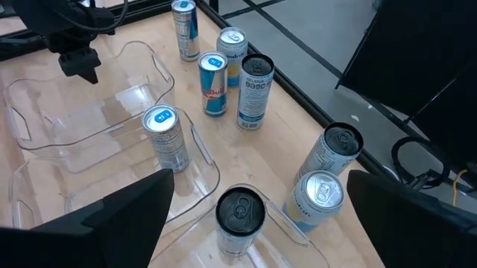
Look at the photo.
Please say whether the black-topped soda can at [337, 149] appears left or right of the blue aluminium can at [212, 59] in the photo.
Right.
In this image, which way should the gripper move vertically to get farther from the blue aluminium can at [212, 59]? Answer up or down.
Down.
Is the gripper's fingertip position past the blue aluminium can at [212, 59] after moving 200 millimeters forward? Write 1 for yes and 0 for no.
0
